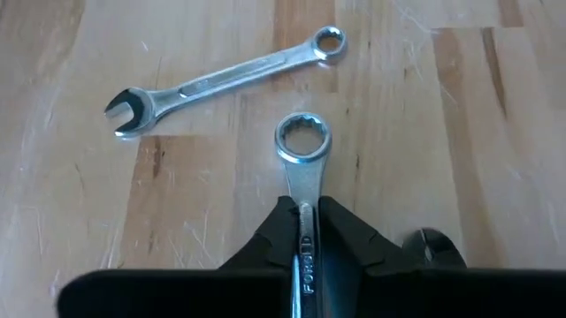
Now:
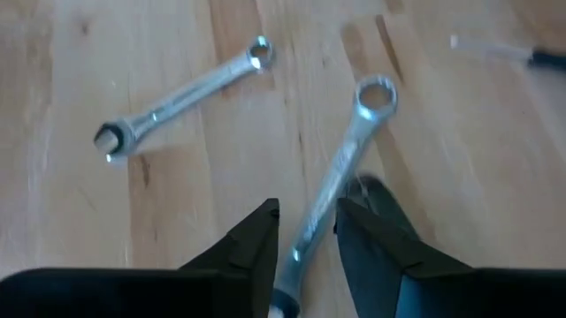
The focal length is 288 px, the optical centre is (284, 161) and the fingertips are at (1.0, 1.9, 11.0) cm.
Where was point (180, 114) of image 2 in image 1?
[214, 99]
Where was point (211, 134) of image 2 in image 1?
[246, 132]
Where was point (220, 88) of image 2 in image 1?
[270, 78]
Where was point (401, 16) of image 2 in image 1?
[517, 33]
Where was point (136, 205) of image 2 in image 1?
[136, 199]
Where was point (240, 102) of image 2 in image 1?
[291, 99]
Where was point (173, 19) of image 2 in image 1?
out of view
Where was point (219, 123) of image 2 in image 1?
[259, 120]
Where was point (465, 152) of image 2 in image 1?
out of view
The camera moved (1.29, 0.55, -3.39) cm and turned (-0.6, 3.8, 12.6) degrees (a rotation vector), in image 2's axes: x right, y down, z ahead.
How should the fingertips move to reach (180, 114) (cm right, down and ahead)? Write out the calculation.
In image 1: (214, 99)
Lens distortion: small
With the camera's turn undone = (214, 99) rotated by (0.6, -3.8, -12.6) degrees = (181, 114)
Disparity in x = 181 - 180 = 1 px, too small to triangulate
Depth by eye ≈ 16.0 cm
Right of the camera = (x - centre x) × depth / focal length = (180 - 284) × 16.0 / 288 = -5.8 cm
Down from the camera = (y - centre y) × depth / focal length = (114 - 161) × 16.0 / 288 = -2.6 cm
Offset = (right, down, depth) - fingertips = (-5.8, -2.6, 16.0) - (1.0, 1.9, 11.0) = (-6.8, -4.5, 5.0) cm
Between the fingers? no
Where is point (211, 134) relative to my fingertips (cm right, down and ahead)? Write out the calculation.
In image 1: (246, 132)
Lens distortion: small
With the camera's turn undone = (246, 132) rotated by (0.6, -3.8, -12.6) degrees = (221, 140)
Disparity in x = 221 - 211 = 10 px
Pixels from centre = 221 - 284 = -63 px
Depth = (focal length × move right - pixels from centre × move ahead) / disparity = (288 × 1.29 - (-63) × (-3.39)) / 10 = (371.52 - 213.57) / 10 = 157.95 / 10 = 15.8 cm
Right of the camera = (x - centre x) × depth / focal length = (211 - 284) × 15.8 / 288 = -4.0 cm
Down from the camera = (y - centre y) × depth / focal length = (134 - 161) × 15.8 / 288 = -1.5 cm
Offset = (right, down, depth) - fingertips = (-4.0, -1.5, 15.8) - (1.0, 1.9, 11.0) = (-5.0, -3.4, 4.8) cm
Between the fingers? no
